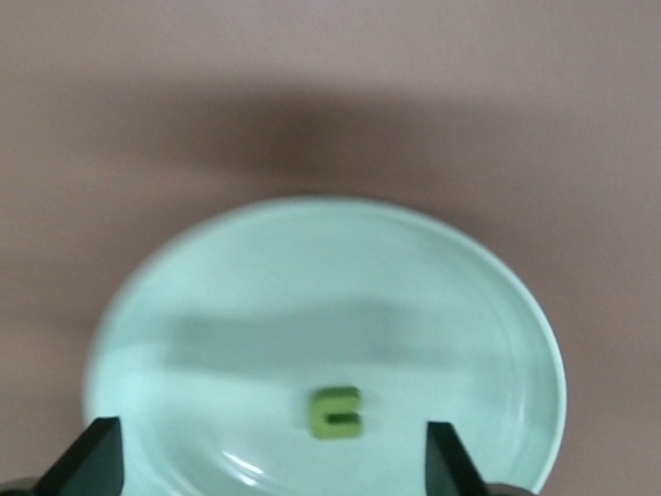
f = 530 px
Roughly how far is the spot at (341,287) from the spot at (375,231) in the actual scene? Use mm. Use a full sentence. The distance of the spot at (341,287) from the spot at (375,231) is about 29 millimeters.
does the spot at (437,184) sit further than 490 millimeters away from the lens no
I'd like the distance from the camera to the spot at (550,134). Use mm. Use a full sentence. The spot at (550,134) has a depth from the camera of 205 millimeters.
When you look at this photo, can you tell me which of the two, the spot at (344,77) or the spot at (395,338), is positioned farther away from the camera that took it? Use a full sentence. Between the spot at (344,77) and the spot at (395,338), the more distant from the lens is the spot at (395,338).
Measure the spot at (395,338) to the spot at (550,134), straight line. Use mm. Use a full sentence. The Euclidean distance from the spot at (395,338) to the spot at (550,134) measures 104 millimeters.
Determine whether the spot at (341,287) is located at a distance greater than 150 millimeters from the camera. yes
The spot at (375,231) is how far from the camera? Use mm. Use a full sentence. From the lens, the spot at (375,231) is about 207 millimeters away.
Range to the spot at (518,404)? Use mm. Use a full sentence. The range from the camera to the spot at (518,404) is 229 millimeters.
